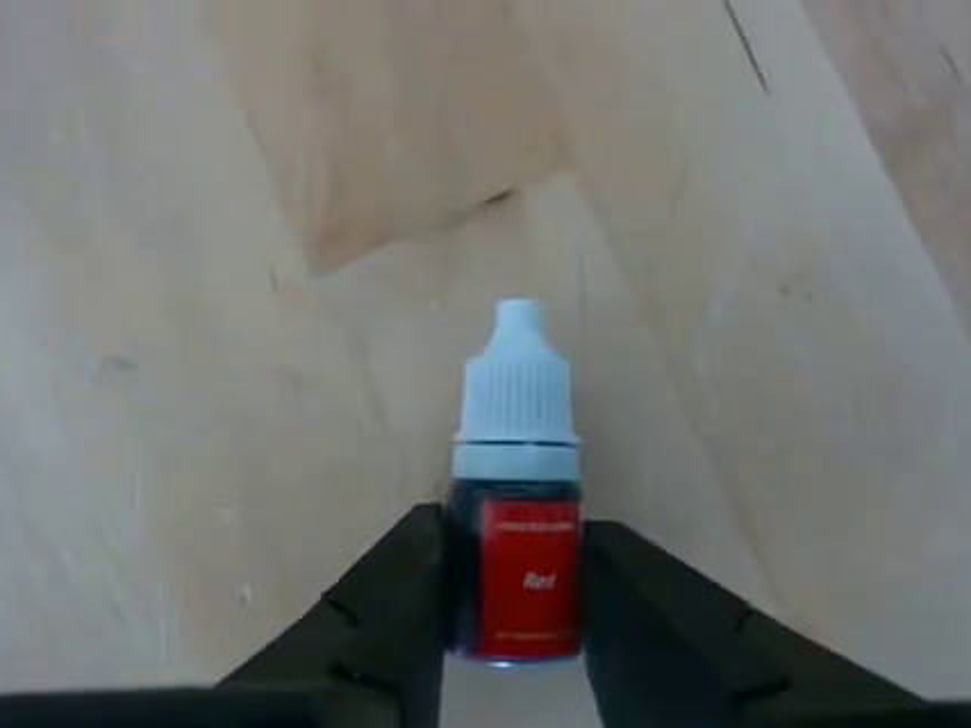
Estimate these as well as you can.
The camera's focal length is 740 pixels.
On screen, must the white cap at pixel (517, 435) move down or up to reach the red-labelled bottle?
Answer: down
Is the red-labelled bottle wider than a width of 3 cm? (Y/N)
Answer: N
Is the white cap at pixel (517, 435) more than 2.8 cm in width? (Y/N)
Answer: N
